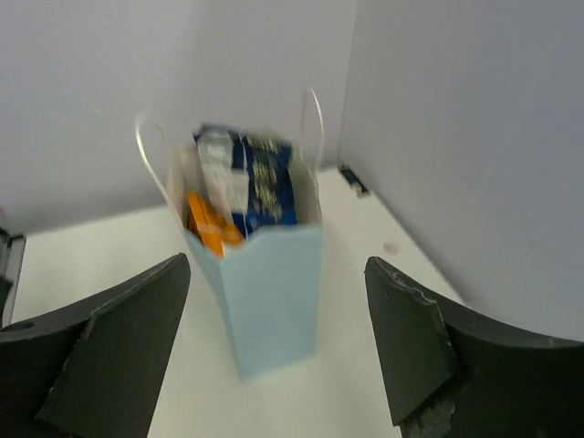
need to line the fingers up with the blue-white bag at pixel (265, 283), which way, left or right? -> Left.
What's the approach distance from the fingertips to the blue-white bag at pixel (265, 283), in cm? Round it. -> 10 cm.
